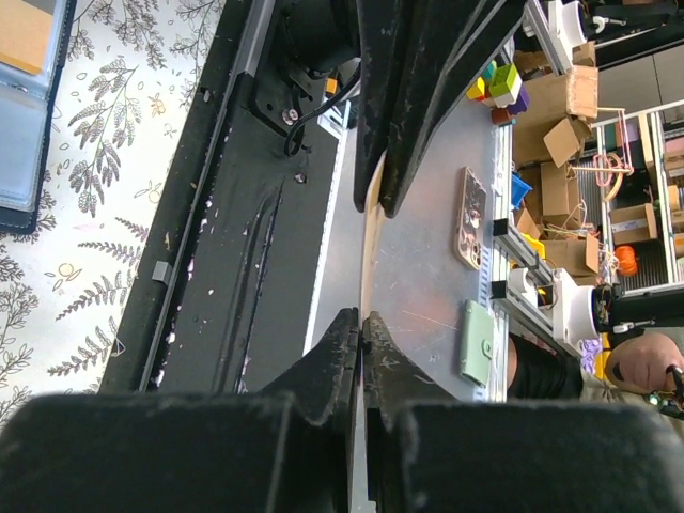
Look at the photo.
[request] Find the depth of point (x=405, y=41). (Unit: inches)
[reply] It's about 4.0 in away.
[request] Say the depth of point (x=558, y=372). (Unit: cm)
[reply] Approximately 101.2 cm.
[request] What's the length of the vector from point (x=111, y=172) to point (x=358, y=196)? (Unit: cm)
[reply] 22.8 cm
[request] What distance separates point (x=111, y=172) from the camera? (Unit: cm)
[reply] Estimated at 29.3 cm.
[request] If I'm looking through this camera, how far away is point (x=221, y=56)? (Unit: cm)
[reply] Approximately 37.2 cm.
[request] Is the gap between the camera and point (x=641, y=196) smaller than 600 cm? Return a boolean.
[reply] True
